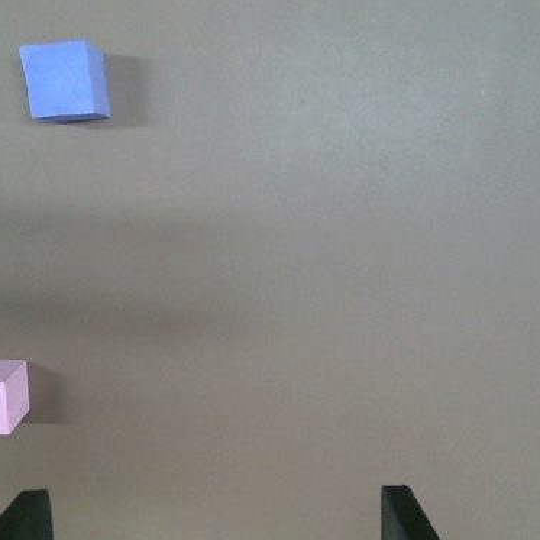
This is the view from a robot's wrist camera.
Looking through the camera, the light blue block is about 489 mm away.
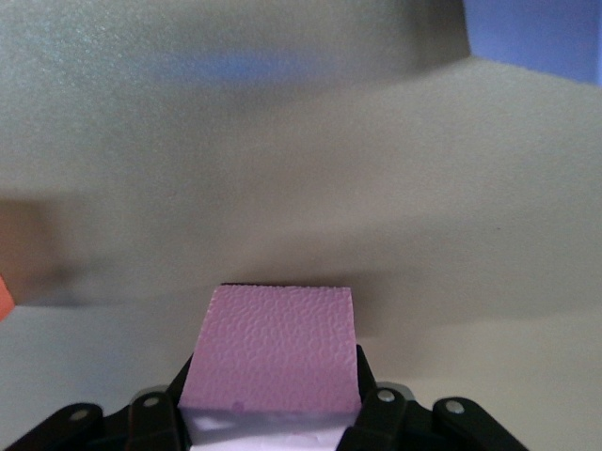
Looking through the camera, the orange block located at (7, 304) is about 172 mm away.
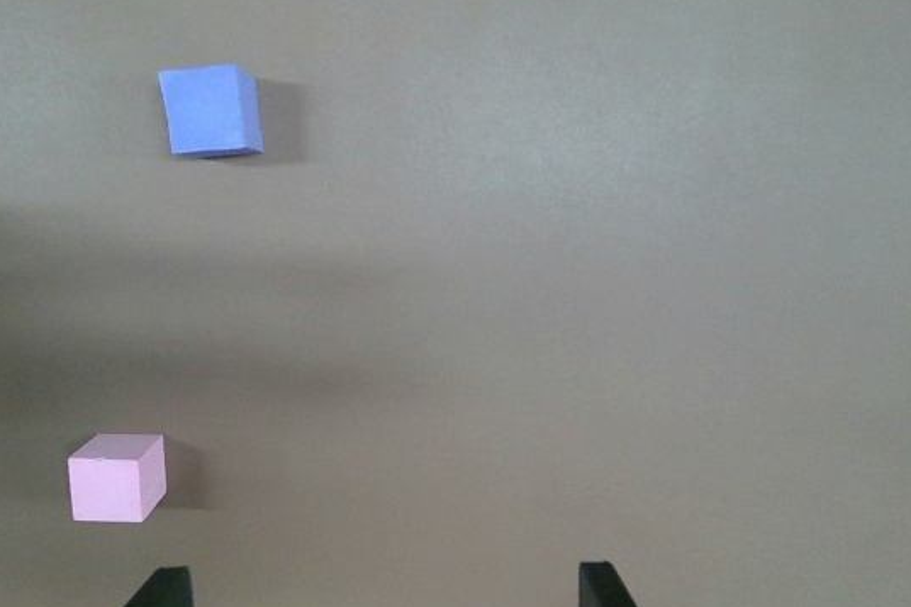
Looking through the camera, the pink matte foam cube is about 559 mm away.
